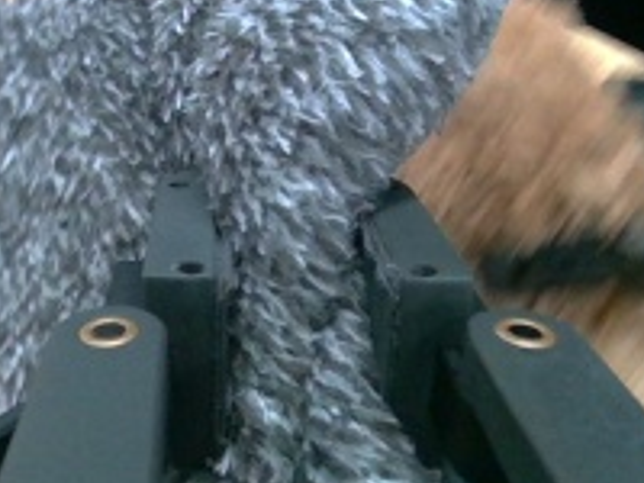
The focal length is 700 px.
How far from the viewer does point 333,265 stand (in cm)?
9.4

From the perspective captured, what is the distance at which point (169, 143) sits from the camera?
0.365 feet

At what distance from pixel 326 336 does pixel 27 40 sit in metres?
0.081

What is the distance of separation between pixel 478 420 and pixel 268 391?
25mm

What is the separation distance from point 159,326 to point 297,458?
24mm

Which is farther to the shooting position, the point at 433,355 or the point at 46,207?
the point at 46,207

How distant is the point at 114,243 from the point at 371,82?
4.6 cm

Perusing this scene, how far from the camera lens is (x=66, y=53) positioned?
12.3 cm

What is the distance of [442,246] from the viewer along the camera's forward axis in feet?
0.299

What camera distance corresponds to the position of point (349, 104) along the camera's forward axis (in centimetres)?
9.5

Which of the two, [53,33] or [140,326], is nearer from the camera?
[140,326]

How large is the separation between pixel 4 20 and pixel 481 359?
10.6 centimetres

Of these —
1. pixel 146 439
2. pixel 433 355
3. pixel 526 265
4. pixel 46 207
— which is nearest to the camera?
pixel 146 439

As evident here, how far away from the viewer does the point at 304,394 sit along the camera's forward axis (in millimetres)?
87

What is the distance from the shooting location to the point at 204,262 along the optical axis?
8.3 centimetres

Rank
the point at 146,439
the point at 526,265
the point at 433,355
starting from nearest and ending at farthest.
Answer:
the point at 146,439 → the point at 433,355 → the point at 526,265

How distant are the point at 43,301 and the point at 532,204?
0.150 m

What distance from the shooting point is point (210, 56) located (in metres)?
0.101

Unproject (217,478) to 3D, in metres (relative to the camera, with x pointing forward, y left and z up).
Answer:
(0.085, 0.013, -0.029)

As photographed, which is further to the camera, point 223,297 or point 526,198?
point 526,198

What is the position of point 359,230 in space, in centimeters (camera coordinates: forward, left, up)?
(9.8, -0.5, 0.2)

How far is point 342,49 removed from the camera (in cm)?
9.6

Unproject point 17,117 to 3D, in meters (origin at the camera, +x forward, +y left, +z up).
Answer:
(0.117, 0.053, 0.022)
